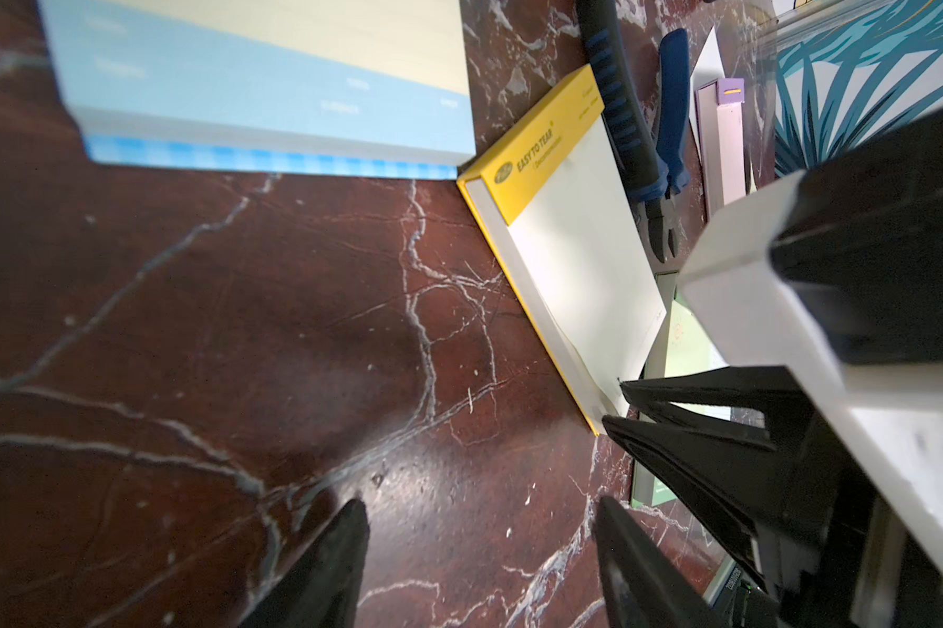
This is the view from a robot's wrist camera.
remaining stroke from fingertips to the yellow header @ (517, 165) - 0.079 meters
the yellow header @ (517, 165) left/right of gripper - Right
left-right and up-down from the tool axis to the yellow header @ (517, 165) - Right by 0.014 meters, up by 0.074 meters
